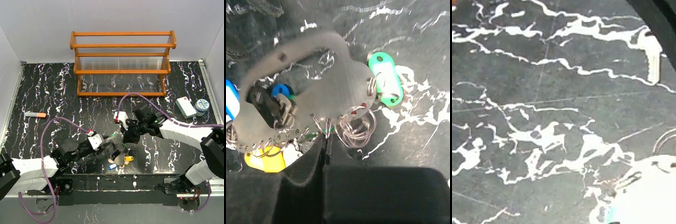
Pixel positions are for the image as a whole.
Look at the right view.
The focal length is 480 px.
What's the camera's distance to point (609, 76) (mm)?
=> The depth of point (609, 76) is 333 mm.
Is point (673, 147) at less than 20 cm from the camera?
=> no
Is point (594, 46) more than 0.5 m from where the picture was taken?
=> no
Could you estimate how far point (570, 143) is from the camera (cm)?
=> From the lens, point (570, 143) is about 30.7 cm away.
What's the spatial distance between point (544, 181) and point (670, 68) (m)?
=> The distance separating point (544, 181) and point (670, 68) is roughly 0.112 m.
